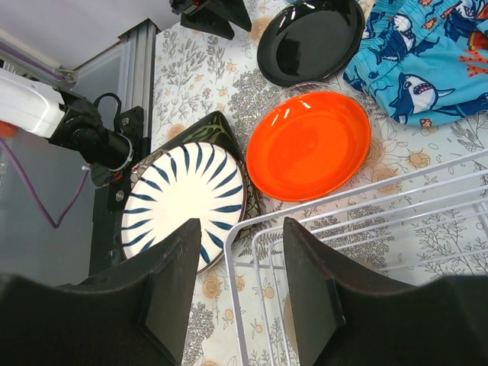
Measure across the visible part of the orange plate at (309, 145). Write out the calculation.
Physical span ≈ 15.0 cm
Opposite edges: (250, 177), (366, 115)
Apparent span = √((366 − 250)² + (177 − 115)²) = 132 px
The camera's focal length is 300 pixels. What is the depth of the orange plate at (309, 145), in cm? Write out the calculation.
Distance = focal length × physical span / apparent span = 300 × 15.0 / 132 = 34.1 cm
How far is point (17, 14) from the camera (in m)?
0.607
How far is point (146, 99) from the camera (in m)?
0.573
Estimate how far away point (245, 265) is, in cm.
35.5
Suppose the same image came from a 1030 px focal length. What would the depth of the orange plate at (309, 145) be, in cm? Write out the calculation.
Distance = focal length × physical span / apparent span = 1030 × 15.0 / 132 = 117.0 cm
